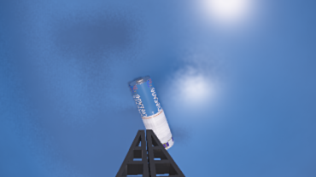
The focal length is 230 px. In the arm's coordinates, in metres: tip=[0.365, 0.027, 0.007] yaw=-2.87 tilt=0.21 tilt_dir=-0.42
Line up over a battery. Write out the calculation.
Battery: pixel (151, 109)
Spot straight below the gripper: (149, 111)
Offset right in the picture ≈ 0.001 m
Offset up in the picture ≈ 0.002 m
Picture right, in the arm's axes = (cos(yaw), sin(yaw)) = (cos(-2.87), sin(-2.87)) = (-0.963, -0.268)
Picture up, in the arm's axes = (-sin(yaw), cos(yaw)) = (0.268, -0.963)
Move = offset right · picture right + offset up · picture up = 0.001 · (-0.963, -0.268) + 0.002 · (0.268, -0.963) = (0.000, -0.002) m
Target = tip + move = (0.365, 0.027) + (0.000, -0.002) = (0.365, 0.025) m
Length of the move = √(0.000² + (-0.002)²) = 0.002 m
Lined up to begin with (within 0.02 m)? 0.002 < 0.02, so yes
